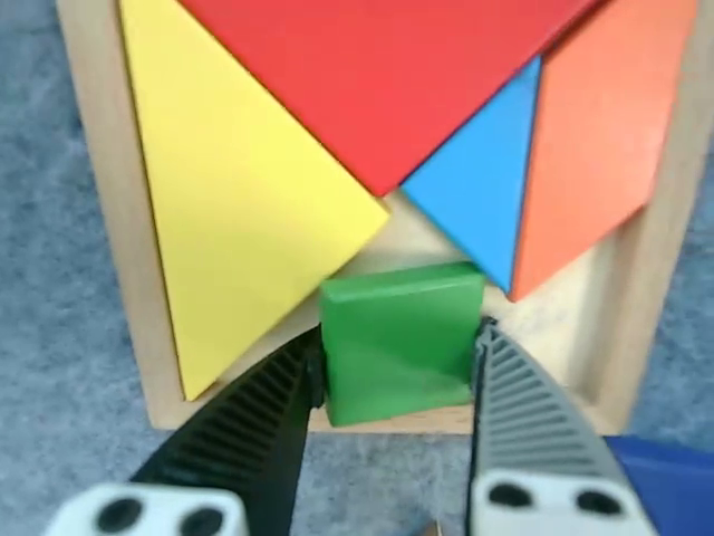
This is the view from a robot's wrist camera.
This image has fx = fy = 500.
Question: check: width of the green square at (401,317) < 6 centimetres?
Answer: yes

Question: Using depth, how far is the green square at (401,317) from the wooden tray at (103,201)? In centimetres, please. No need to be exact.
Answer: My estimate is 6 centimetres.

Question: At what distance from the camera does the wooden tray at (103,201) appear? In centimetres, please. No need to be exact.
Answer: Estimated at 10 centimetres.

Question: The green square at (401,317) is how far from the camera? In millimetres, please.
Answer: Depth: 106 millimetres.

